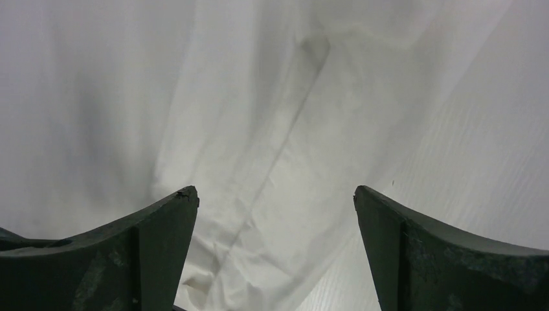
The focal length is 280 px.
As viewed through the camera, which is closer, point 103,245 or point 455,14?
point 103,245

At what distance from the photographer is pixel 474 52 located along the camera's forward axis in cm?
21.1

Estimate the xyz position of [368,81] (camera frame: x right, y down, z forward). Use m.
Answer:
(0.078, -0.066, 0.238)

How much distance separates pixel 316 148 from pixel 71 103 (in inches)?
11.95

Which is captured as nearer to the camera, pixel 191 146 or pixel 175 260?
pixel 175 260

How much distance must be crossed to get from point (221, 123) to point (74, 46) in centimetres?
19.3

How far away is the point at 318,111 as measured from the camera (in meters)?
0.258

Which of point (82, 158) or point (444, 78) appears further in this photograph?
point (82, 158)

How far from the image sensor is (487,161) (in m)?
0.232

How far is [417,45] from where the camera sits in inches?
8.64

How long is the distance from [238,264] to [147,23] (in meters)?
0.286

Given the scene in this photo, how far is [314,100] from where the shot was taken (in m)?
0.256

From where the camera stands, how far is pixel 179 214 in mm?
122

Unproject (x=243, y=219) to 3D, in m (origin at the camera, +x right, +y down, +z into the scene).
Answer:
(-0.039, 0.070, 0.321)

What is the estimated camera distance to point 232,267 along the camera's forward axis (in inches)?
13.67

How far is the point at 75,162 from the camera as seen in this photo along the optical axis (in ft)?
1.211

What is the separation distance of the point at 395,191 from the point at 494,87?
0.373 feet
